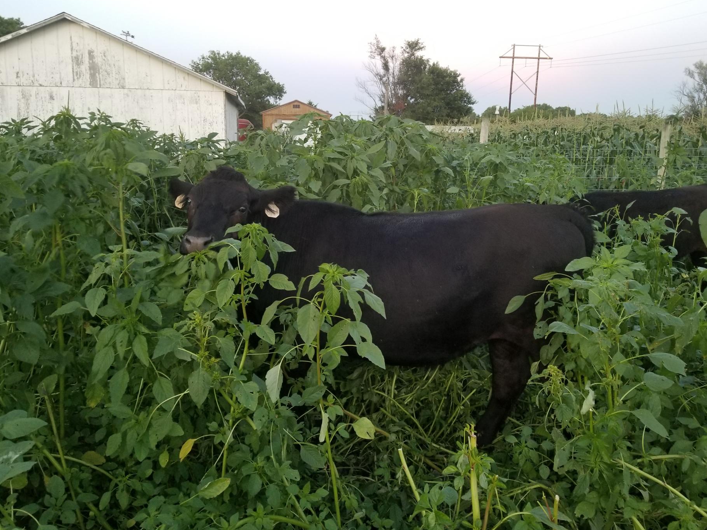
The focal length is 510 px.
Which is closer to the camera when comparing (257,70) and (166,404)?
(166,404)

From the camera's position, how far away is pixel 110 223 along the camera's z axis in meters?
2.39

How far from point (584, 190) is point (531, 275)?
6.86ft

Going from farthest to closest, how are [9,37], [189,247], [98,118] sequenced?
[9,37], [98,118], [189,247]

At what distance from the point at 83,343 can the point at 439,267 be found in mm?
2053

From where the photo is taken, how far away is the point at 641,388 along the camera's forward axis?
2.10 metres

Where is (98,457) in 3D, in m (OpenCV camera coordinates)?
(-1.11, 0.84, 2.21)

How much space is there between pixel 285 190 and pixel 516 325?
1.77 m

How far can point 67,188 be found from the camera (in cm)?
213

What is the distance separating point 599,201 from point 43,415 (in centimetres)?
557

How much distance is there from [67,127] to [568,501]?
351 cm

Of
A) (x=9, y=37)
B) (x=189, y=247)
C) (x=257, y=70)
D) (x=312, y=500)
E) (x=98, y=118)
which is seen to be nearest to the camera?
(x=312, y=500)

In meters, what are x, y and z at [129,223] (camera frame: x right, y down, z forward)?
(-1.53, -0.28, 3.47)

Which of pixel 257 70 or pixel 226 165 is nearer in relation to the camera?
pixel 226 165

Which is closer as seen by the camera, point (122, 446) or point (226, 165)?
point (122, 446)

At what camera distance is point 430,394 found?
11.8 ft

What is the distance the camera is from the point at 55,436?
7.25 ft

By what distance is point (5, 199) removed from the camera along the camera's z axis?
217 cm

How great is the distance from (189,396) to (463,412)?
202 centimetres

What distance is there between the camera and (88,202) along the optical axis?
247 centimetres

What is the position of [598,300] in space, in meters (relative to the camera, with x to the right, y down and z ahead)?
(0.94, 0.13, 1.94)

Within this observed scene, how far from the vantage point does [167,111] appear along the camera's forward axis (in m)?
17.9

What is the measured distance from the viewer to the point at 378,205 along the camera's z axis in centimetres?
387
